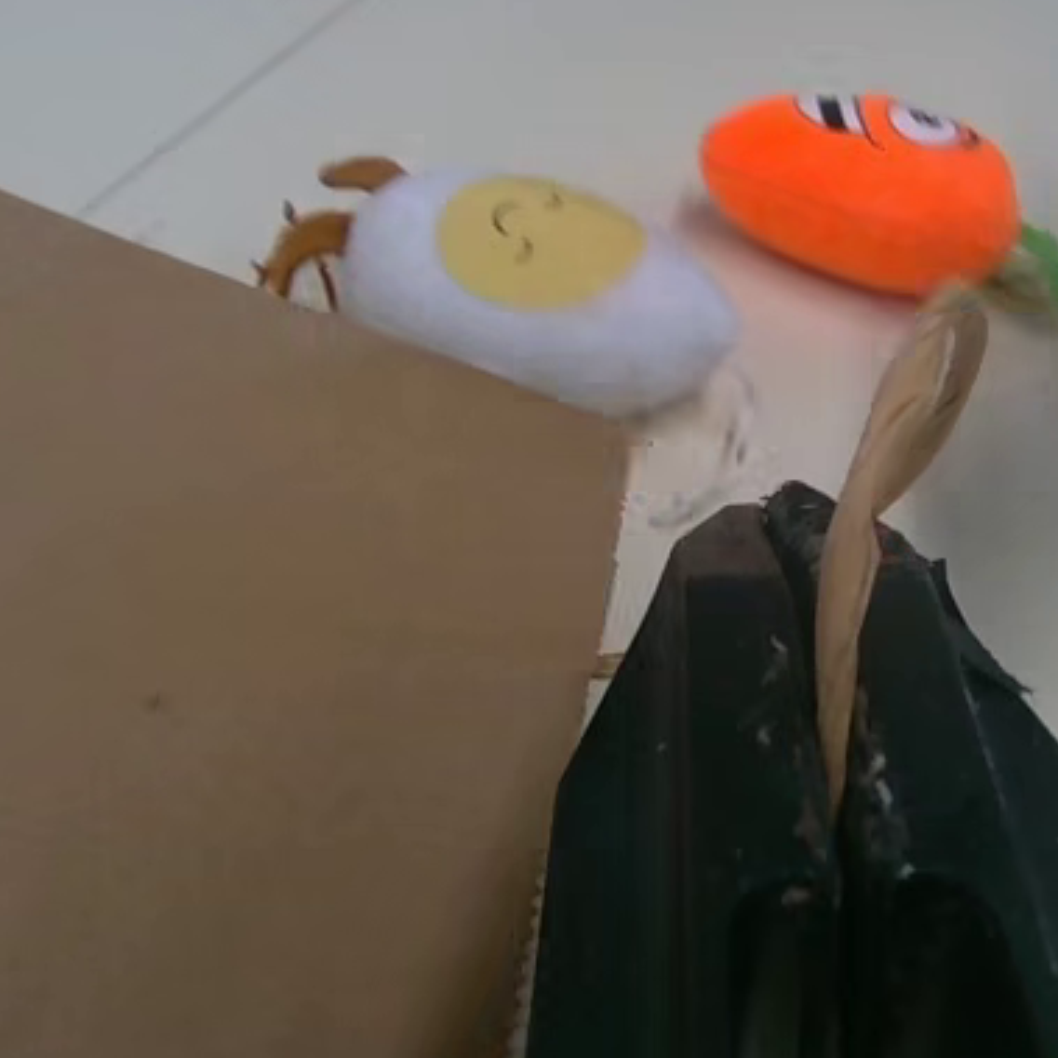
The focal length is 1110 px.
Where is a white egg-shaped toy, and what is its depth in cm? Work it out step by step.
Pixel: (520, 277)
Opposite edges: (354, 212), (724, 355)
Apparent size = √((724 − 354)² + (355 − 212)²) = 397 px
Physical size ≈ 9.3 cm
Distance = focal length × physical size ÷ apparent size = 1110 × 9.3 ÷ 397 = 26.0 cm
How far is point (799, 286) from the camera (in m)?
0.317
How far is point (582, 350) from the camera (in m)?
0.247
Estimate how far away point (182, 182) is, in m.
0.317
